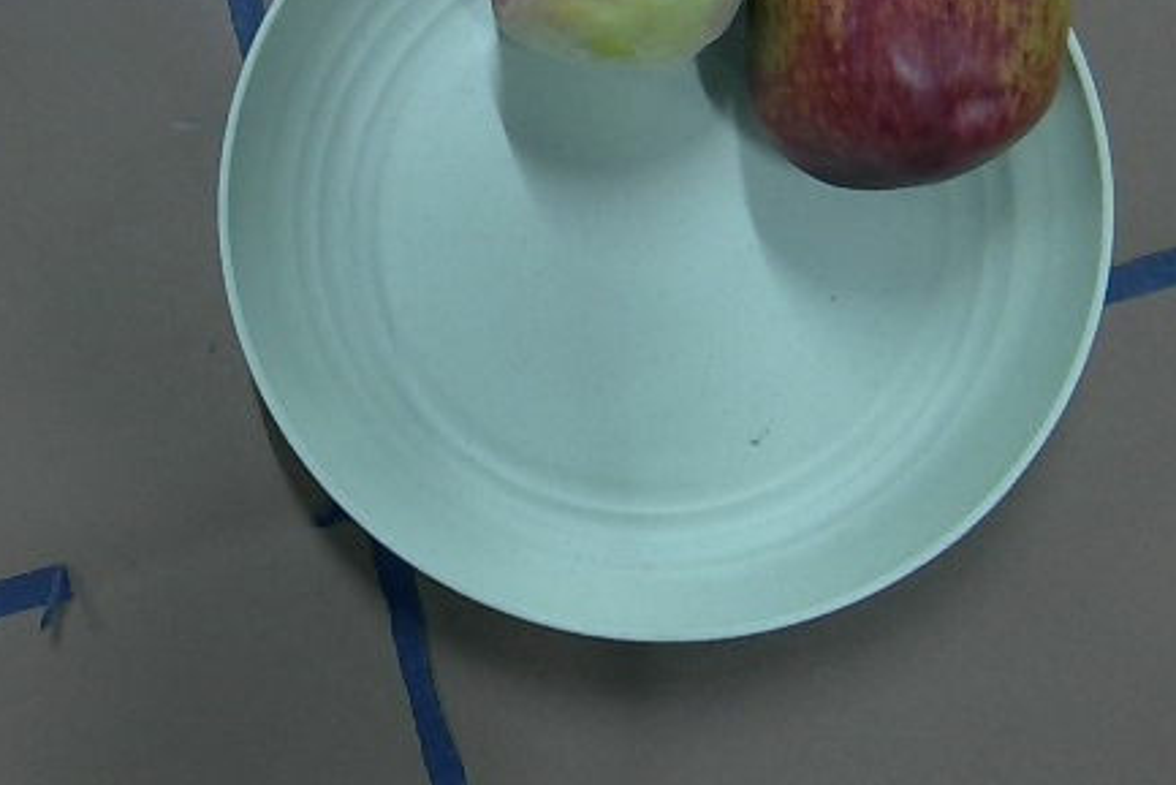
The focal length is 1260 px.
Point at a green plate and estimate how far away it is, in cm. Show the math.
Location: (645, 384)
Endpoints: (234, 98), (1048, 431)
Size in pixels = √((1048 − 234)² + (431 − 98)²) = 879 px
Physical size ≈ 22.4 cm
Distance = focal length × physical size ÷ size in pixels = 1260 × 22.4 ÷ 879 = 32.1 cm
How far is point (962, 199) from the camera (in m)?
0.337
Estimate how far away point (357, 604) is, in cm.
34.8
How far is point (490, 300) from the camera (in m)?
0.348
